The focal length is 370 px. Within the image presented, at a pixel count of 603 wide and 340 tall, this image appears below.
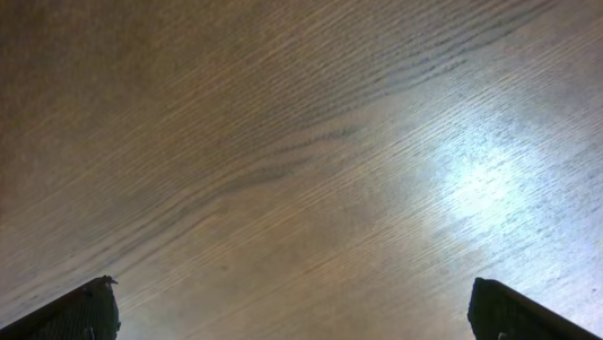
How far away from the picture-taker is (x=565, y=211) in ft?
0.882

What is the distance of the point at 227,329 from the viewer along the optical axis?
0.276 meters

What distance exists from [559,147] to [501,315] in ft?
0.708

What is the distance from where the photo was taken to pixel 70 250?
0.782ft

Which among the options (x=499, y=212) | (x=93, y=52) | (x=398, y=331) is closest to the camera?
(x=93, y=52)

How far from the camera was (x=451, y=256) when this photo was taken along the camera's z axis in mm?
273

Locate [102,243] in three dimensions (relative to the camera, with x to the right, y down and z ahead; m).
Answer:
(-0.131, 0.048, 0.239)

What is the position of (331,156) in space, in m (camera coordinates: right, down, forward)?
(0.019, -0.009, 0.233)

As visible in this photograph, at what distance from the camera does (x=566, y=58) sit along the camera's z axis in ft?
0.738

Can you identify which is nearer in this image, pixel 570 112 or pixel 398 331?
pixel 570 112

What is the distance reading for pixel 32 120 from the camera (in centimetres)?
20.5

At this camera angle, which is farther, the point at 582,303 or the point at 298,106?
the point at 582,303

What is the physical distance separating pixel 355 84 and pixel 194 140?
0.102 metres

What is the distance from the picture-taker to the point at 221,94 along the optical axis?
0.694ft

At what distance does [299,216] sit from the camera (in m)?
0.247

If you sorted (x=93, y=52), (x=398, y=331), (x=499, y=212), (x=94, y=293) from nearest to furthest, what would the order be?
(x=94, y=293) → (x=93, y=52) → (x=499, y=212) → (x=398, y=331)

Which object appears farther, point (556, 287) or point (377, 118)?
point (556, 287)

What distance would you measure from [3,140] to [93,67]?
7.1cm

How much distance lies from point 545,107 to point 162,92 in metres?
0.240

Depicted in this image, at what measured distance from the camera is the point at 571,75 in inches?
9.03

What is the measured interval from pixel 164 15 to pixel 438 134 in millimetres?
178

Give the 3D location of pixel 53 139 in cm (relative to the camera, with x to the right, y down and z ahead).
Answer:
(-14.5, -1.8, 21.1)

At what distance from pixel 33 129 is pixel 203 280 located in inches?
5.60
